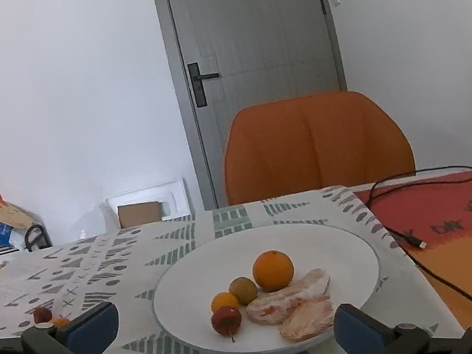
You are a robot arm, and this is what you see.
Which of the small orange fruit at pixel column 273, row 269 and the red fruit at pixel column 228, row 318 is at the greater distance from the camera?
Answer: small orange fruit
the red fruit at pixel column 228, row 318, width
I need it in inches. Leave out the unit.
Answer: 1.0
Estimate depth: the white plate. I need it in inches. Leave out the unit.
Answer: 13.1
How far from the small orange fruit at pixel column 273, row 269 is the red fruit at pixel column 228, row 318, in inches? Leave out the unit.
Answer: 2.8
